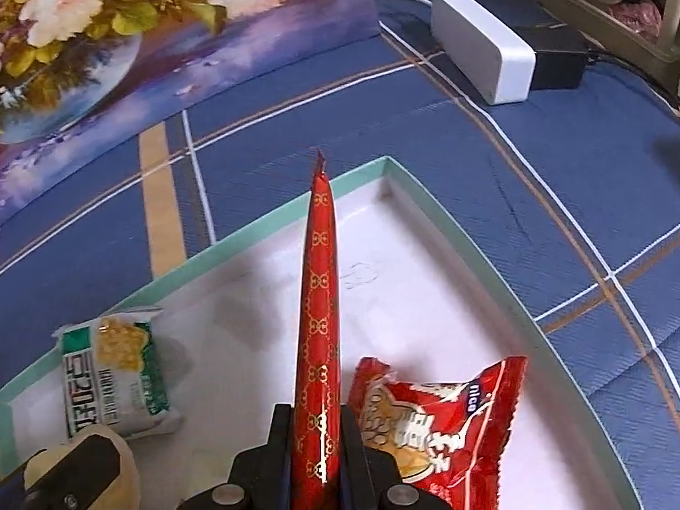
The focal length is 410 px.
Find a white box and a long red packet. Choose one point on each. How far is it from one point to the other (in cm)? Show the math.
White box: at (480, 46), depth: about 22.6 cm
Long red packet: at (314, 428), depth: about 9.3 cm
Difference across the image: about 24.5 cm
Depth difference = 22.6 - 9.3 = 13.3 cm
Straight-line distance = sqrt(difference across the image^2 + depth difference^2) = sqrt(24.5^2 + 13.3^2) = 27.9 cm
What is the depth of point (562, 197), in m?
0.207
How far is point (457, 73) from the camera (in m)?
0.268
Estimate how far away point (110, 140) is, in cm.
32.1
